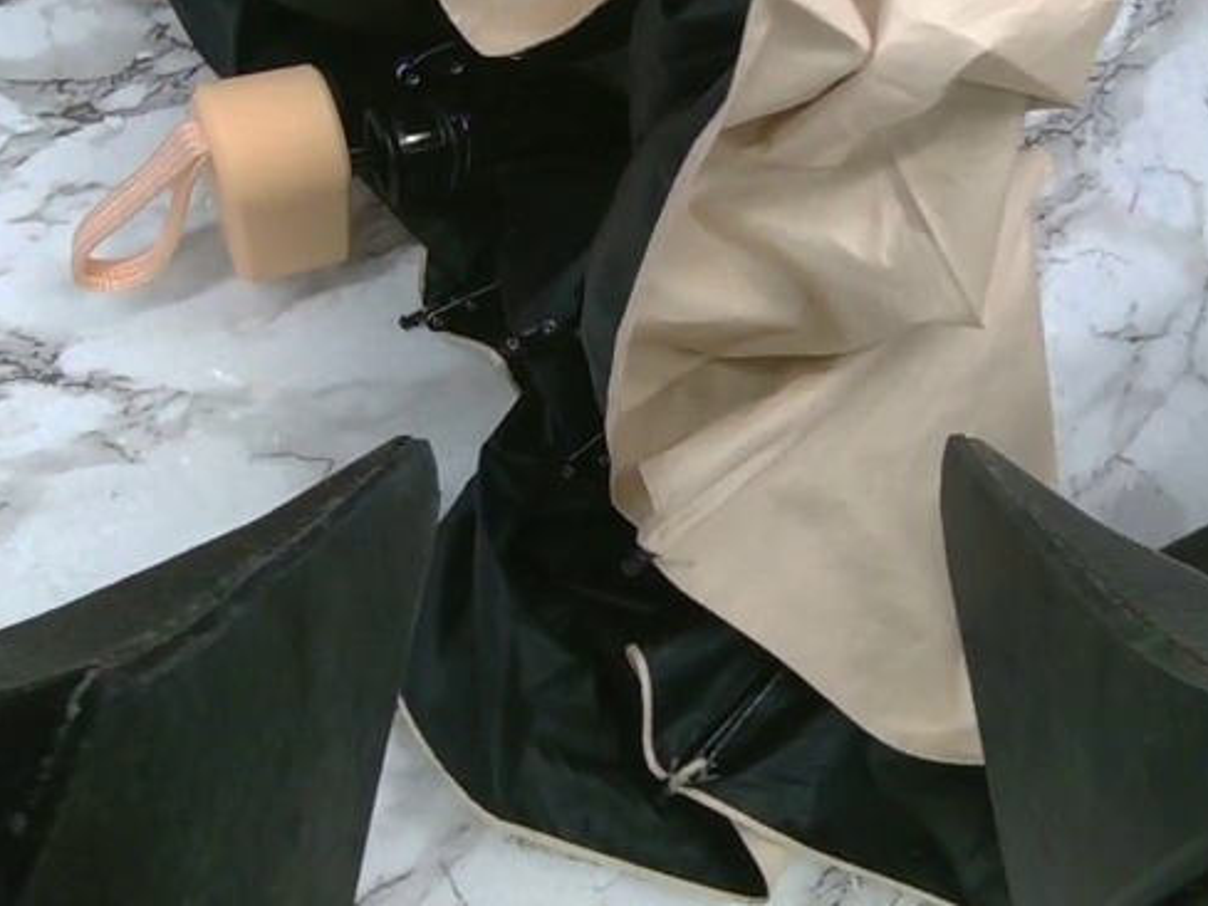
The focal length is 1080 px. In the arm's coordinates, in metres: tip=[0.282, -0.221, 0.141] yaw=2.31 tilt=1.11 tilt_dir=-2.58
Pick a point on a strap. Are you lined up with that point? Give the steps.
Strap: pixel (176, 164)
Spot straight below the gripper: (547, 495)
Error right in the image ≈ -0.078 m
Error up in the image ≈ 0.057 m
Image right, in the arm's axes = (cos(yaw), sin(yaw)) = (cos(2.31), sin(2.31)) = (-0.674, 0.739)
Image up, in the arm's axes = (-sin(yaw), cos(yaw)) = (-0.739, -0.674)
Move = error right × image right + error up × image up = -0.078 × (-0.674, 0.739) + 0.057 × (-0.739, -0.674) = (0.010, -0.096) m
New position = tip + move = (0.282, -0.221) + (0.010, -0.096) = (0.292, -0.317) m
Distance to move = √(0.010² + (-0.096)²) = 0.097 m
Lined up (within 0.02 m)? 0.097 ≥ 0.02, so no
